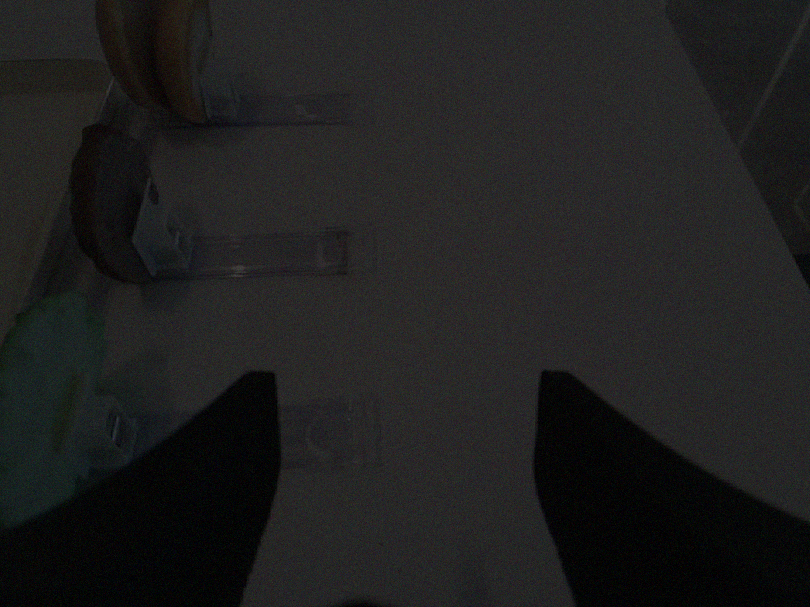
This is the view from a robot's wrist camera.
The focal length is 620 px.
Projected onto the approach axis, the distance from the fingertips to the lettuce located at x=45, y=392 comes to 0.129 m.
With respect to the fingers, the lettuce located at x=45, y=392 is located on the left.
